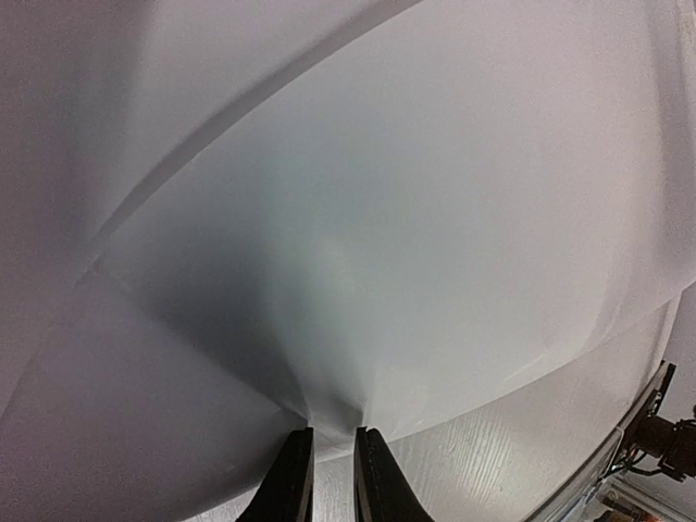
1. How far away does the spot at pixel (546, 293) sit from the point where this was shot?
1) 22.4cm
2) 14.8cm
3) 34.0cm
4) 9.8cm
2
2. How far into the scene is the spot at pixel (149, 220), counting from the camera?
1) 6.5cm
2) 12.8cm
1
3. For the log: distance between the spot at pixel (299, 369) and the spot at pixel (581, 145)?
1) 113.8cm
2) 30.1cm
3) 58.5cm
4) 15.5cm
4
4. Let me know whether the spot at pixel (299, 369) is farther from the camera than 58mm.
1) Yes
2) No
1
